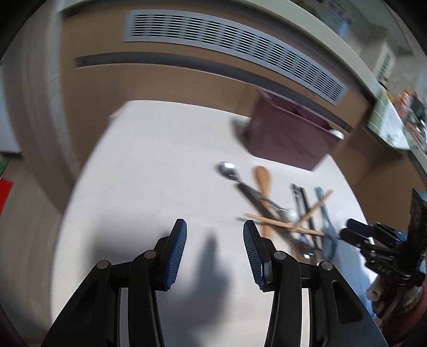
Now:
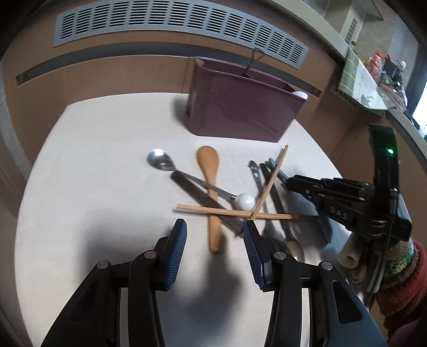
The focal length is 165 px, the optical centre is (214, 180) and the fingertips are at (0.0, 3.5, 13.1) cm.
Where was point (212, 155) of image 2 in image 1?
[266, 175]
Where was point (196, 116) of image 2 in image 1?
[256, 140]
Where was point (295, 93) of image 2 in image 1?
[333, 132]
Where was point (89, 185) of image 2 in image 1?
[162, 179]
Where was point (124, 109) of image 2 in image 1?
[190, 119]
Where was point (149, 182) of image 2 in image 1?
[218, 188]
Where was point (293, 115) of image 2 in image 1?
[328, 150]
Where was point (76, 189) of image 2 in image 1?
[149, 181]
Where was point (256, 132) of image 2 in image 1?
[298, 161]
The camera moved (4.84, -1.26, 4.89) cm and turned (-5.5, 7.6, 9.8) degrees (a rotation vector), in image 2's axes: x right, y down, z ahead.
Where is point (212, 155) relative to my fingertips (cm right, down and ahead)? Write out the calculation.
In image 1: (266, 175)
Lens distortion: too large to triangulate
Depth by eye ≈ 21.8 cm
Right of the camera = (x - centre x) · depth / focal length = (212 - 214) · 21.8 / 165 = -0.3 cm
Down from the camera = (y - centre y) · depth / focal length = (155 - 180) · 21.8 / 165 = -3.3 cm
From the fingertips = (right, down, depth) - fingertips = (-0.3, -3.3, 21.8) - (0.0, 3.5, 13.1) = (-0.3, -6.8, 8.7) cm
Would closing now pinch that exact spot? no
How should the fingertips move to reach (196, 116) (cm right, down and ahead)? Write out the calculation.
In image 1: (256, 140)
Lens distortion: too large to triangulate
Depth by eye ≈ 21.9 cm
Right of the camera ≈ -2.5 cm
Down from the camera ≈ -9.1 cm
From the fingertips = (right, down, depth) - fingertips = (-2.5, -9.1, 21.9) - (0.0, 3.5, 13.1) = (-2.5, -12.6, 8.8) cm
Would closing now pinch that exact spot? no
